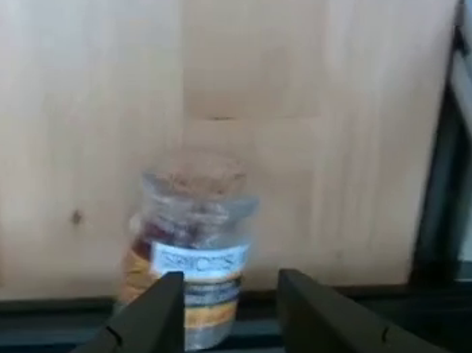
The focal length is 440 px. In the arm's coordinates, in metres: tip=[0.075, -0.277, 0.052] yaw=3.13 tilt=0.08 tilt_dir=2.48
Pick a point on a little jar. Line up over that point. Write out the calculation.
Little jar: pixel (190, 253)
Spot straight below the gripper: (215, 240)
Offset right in the image ≈ -0.007 m
Offset up in the image ≈ -0.004 m
Image right, in the arm's axes = (cos(yaw), sin(yaw)) = (cos(3.13), sin(3.13)) = (-1.000, 0.012)
Image up, in the arm's axes = (-sin(yaw), cos(yaw)) = (-0.012, -1.000)
Move = offset right × image right + offset up × image up = -0.007 × (-1.000, 0.012) + (-0.004) × (-0.012, -1.000) = (0.007, 0.004) m
Goal = tip + move = (0.075, -0.277) + (0.007, 0.004) = (0.082, -0.273) m
Length of the move = √(0.007² + 0.004²) = 0.008 m
Lined up before moving (within 0.02 m)? 0.008 < 0.02, so yes
